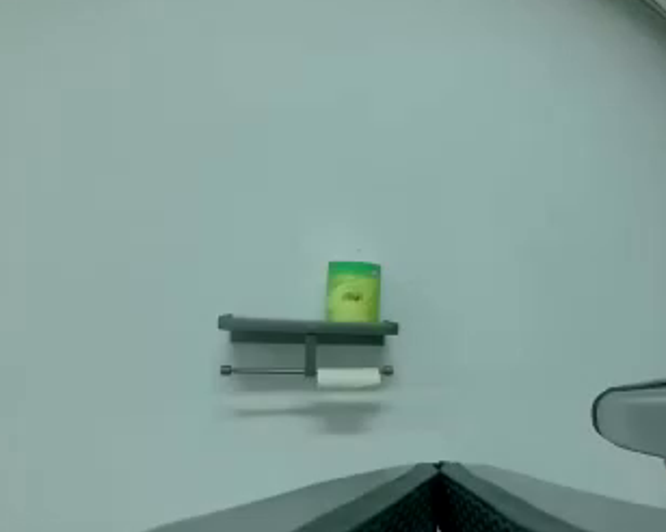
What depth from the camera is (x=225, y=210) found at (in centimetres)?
62.4

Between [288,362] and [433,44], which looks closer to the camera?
[288,362]

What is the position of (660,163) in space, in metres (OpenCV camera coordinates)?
(1.153, -0.431, 0.786)

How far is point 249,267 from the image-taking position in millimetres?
614

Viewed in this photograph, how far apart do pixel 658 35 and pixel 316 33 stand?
1.747m

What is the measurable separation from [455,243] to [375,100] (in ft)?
1.181

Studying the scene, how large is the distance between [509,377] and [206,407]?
2.034ft

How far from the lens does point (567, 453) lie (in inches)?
23.82

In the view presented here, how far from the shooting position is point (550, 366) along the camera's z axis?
635mm

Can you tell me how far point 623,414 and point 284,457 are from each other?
607 mm

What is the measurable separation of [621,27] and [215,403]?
1926 mm

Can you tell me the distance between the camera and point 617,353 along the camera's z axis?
656mm

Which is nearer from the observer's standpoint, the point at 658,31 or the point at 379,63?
the point at 379,63

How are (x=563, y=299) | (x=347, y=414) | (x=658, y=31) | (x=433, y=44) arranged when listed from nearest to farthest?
(x=347, y=414)
(x=563, y=299)
(x=433, y=44)
(x=658, y=31)

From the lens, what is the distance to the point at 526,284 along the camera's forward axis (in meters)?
0.659

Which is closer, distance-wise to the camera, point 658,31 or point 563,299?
point 563,299

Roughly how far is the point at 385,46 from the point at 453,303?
627mm

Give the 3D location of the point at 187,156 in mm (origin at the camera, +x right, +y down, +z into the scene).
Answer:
(-283, -206, 632)

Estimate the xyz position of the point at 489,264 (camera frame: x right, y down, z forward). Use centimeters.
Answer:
(33.8, -0.7, 65.6)

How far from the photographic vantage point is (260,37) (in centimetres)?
68.6

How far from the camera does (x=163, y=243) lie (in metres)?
0.606

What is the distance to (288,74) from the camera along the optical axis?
67.8 cm

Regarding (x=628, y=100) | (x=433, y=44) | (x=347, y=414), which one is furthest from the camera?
(x=628, y=100)
